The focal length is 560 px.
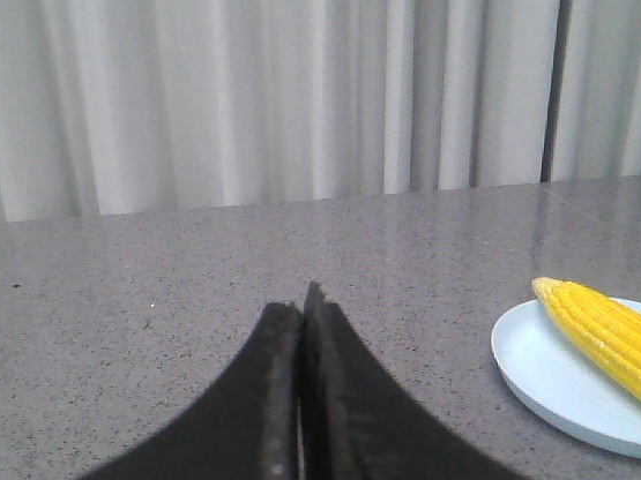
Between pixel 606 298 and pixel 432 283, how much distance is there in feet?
0.550

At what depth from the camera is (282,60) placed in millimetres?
772

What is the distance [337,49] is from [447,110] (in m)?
0.187

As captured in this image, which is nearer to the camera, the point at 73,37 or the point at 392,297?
the point at 392,297

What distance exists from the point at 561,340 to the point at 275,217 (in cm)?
40.8

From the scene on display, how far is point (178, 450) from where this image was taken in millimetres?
66

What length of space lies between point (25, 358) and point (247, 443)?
19.10 inches

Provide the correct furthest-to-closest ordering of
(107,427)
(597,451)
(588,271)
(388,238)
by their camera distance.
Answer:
(388,238) → (588,271) → (107,427) → (597,451)

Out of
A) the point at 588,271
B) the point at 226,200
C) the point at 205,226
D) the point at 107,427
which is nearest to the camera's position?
the point at 107,427

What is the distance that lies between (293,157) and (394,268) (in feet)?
0.939

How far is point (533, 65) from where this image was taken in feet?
2.656

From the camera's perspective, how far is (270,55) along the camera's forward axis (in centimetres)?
77.1

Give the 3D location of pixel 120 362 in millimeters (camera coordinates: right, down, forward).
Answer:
(-166, 102, 472)

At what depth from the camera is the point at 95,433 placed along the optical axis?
397 mm

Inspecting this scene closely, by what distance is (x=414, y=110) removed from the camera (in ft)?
2.705

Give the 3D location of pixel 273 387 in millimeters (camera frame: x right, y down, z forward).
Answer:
(-7, 21, 84)

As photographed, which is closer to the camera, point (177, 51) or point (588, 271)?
point (588, 271)

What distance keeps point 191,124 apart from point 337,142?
21.1 centimetres

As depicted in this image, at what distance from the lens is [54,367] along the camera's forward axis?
0.469 m

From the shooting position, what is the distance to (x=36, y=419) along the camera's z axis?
0.411 metres

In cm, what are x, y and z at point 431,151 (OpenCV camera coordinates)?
(16.8, -13.4, 85.7)

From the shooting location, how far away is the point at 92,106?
74.1cm

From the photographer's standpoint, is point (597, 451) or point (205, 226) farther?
point (205, 226)
